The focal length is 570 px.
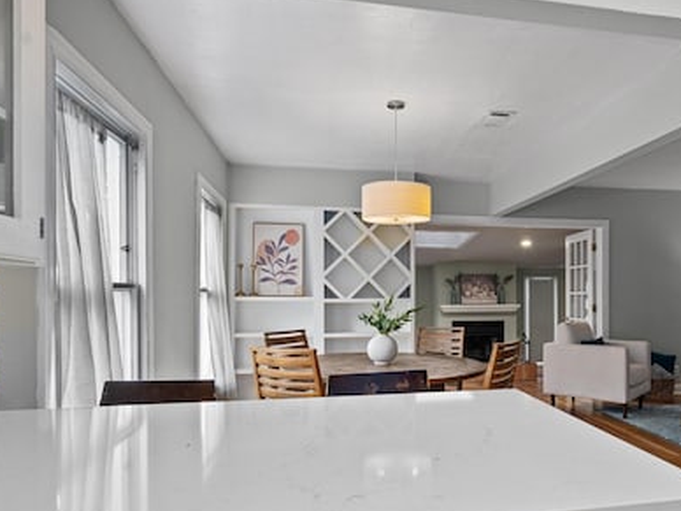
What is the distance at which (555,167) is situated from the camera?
4.51 meters

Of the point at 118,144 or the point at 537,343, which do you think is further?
the point at 537,343

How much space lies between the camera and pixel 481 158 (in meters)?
5.39

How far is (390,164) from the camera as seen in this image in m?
5.86

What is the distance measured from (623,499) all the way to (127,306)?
267 cm

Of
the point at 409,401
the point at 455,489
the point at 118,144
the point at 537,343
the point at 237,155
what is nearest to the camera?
the point at 455,489

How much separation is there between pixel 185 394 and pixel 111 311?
1.93 feet

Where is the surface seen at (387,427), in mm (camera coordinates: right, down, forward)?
(112, 406, 1323)

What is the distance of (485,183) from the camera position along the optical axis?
20.9 feet

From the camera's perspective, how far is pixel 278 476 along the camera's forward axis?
0.99 m

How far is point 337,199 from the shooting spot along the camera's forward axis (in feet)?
20.0

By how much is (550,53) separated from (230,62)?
5.84 ft

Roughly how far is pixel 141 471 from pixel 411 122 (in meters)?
3.72

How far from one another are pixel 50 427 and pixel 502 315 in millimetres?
10386

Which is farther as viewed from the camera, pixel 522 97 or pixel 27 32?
pixel 522 97

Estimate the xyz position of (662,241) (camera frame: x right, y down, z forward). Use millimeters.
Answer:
(3940, -183, 6530)

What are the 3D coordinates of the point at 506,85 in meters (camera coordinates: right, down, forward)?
(1.04, -1.06, 3.52)

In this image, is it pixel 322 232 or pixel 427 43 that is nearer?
pixel 427 43

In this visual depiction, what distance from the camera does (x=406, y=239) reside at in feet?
20.1

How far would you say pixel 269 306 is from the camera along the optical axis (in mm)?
6050

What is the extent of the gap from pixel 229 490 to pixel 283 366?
7.21ft

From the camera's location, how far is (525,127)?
4.36m

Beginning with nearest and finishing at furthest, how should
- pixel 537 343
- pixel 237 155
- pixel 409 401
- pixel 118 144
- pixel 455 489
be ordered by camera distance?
pixel 455 489, pixel 409 401, pixel 118 144, pixel 237 155, pixel 537 343
